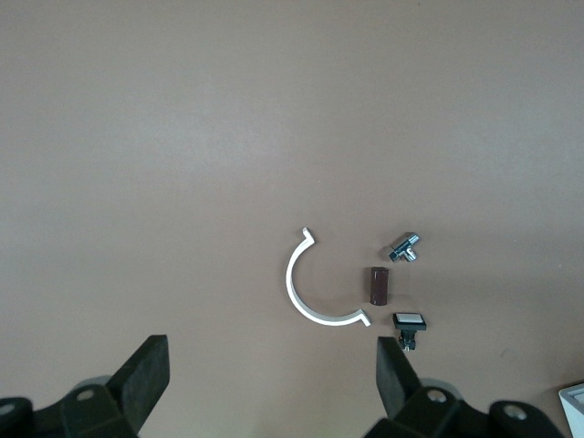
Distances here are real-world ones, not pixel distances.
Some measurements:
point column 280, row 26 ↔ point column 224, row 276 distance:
17 in
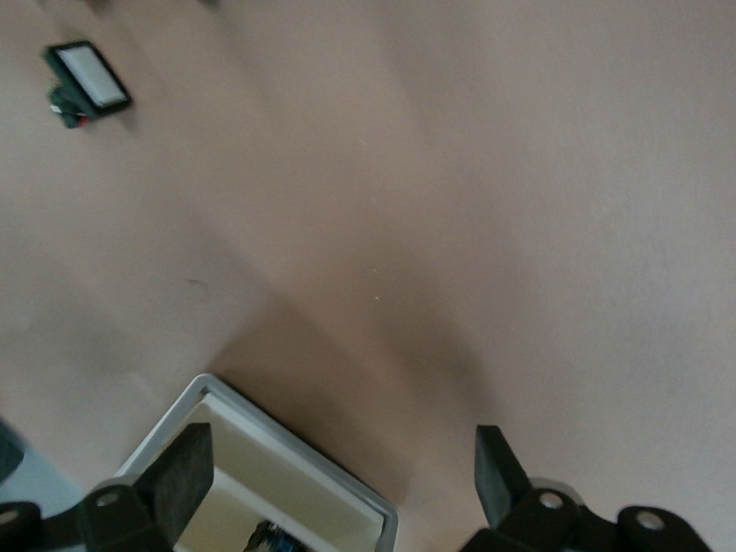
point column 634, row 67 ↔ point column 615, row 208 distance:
3 in
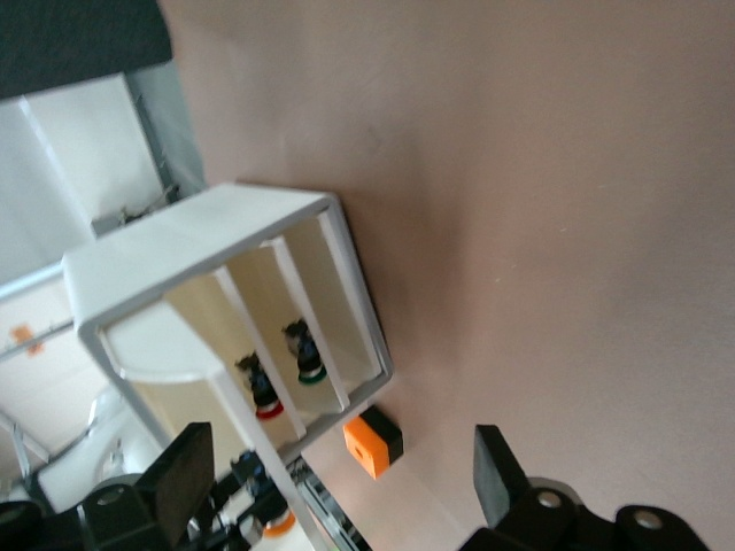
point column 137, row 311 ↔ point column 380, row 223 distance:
10 in
